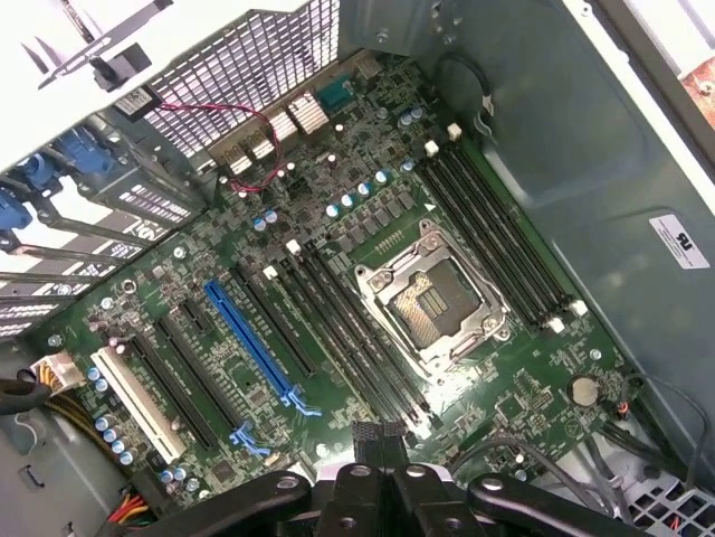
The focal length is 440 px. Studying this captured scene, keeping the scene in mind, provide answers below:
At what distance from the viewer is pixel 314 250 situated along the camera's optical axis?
0.985 ft

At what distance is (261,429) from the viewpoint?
301 millimetres

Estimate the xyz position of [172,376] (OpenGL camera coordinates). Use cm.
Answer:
(-12.5, -7.0, -29.8)

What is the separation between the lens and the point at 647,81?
167mm

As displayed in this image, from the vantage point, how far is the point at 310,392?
0.996 ft

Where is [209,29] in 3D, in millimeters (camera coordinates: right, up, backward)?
(-53, 88, -157)

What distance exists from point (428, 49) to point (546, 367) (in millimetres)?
232

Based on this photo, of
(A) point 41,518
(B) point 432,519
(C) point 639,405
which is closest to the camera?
(B) point 432,519

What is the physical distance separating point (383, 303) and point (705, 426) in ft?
0.736

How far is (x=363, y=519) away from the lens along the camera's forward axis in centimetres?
7.8

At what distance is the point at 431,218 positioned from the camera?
12.34 inches

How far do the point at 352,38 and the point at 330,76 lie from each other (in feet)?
0.116

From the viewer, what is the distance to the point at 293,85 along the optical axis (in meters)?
0.272

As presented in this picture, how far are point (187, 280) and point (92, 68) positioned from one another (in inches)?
6.64

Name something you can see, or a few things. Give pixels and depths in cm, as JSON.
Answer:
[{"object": "CPU socket", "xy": [431, 304], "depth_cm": 31.0}, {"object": "motherboard", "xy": [144, 291], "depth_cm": 30.0}]

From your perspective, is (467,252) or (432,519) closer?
(432,519)

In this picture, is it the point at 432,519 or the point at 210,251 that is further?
the point at 210,251

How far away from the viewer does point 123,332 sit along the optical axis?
0.975 feet
